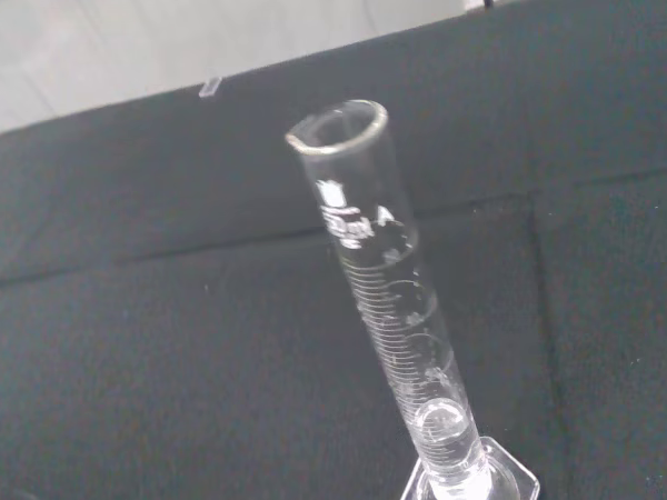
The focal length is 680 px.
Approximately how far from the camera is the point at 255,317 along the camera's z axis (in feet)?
1.503

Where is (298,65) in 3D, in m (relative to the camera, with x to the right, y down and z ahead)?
(-0.040, -0.212, 0.775)

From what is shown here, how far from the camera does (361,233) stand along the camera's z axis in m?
0.204

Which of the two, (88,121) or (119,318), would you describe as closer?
(119,318)

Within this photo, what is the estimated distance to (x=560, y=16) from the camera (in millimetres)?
665

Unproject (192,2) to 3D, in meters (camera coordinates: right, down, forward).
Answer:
(-0.362, -0.639, 1.756)

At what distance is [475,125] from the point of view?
0.562 meters

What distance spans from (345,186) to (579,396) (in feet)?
0.672

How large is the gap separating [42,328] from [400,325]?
38.8 centimetres

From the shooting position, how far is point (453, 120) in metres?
0.577

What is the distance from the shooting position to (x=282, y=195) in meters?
0.570

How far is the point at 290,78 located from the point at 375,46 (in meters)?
0.099

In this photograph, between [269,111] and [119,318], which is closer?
[119,318]

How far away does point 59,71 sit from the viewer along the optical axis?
6.060 feet

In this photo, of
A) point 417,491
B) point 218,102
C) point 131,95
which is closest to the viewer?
point 417,491

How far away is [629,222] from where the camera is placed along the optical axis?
420 mm

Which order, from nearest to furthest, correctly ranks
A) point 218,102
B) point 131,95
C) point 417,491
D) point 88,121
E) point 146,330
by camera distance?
point 417,491 → point 146,330 → point 218,102 → point 88,121 → point 131,95

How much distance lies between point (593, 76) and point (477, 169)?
14.3cm

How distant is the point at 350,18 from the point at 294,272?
1.479 metres

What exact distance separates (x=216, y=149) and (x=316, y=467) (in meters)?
0.402

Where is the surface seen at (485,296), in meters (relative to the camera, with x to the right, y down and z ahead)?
(0.091, 0.028, 0.408)

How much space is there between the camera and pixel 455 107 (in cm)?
59.4
